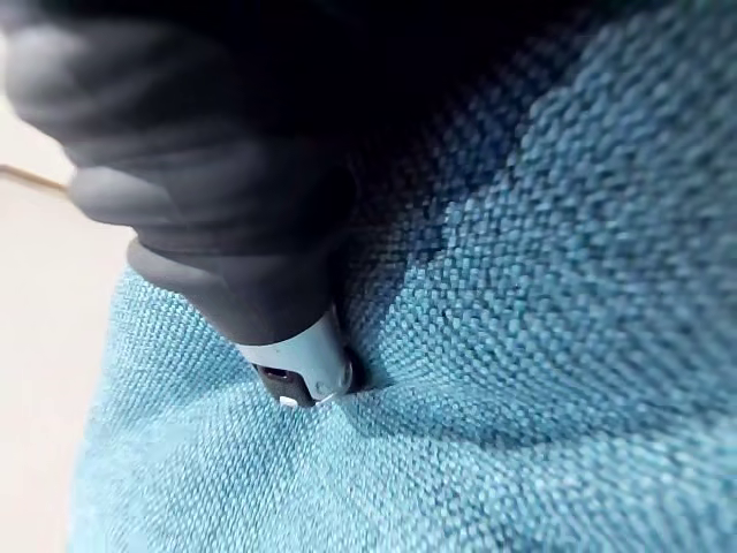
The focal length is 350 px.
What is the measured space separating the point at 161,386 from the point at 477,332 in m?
0.098

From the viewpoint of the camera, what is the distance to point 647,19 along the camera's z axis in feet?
0.122

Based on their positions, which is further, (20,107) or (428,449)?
(428,449)

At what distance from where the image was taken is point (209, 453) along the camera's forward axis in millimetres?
99

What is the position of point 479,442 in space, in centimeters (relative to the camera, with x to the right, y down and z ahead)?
(2.4, 3.0, 6.9)

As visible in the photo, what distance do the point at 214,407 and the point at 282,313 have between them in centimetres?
5.7

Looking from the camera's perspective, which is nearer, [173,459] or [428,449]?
[428,449]

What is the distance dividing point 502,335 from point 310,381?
4.4 centimetres

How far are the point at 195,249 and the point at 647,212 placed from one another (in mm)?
66

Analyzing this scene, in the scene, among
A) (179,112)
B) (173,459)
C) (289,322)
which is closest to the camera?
(179,112)

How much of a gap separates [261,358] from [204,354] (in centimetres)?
3.6

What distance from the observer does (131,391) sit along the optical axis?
11.1cm

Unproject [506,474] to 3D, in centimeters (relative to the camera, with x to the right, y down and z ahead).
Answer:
(2.7, 3.4, 6.4)

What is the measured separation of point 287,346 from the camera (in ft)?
0.245

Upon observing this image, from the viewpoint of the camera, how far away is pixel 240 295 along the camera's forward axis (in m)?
0.063

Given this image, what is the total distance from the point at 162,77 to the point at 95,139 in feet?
0.047

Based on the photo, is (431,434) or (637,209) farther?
(431,434)

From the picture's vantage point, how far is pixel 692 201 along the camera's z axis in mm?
42

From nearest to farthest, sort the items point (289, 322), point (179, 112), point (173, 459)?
1. point (179, 112)
2. point (289, 322)
3. point (173, 459)

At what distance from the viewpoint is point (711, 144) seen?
4.0cm

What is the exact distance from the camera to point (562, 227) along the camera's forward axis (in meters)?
0.049

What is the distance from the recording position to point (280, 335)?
72mm

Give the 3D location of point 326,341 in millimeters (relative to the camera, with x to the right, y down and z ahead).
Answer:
(-7, 11, 78)
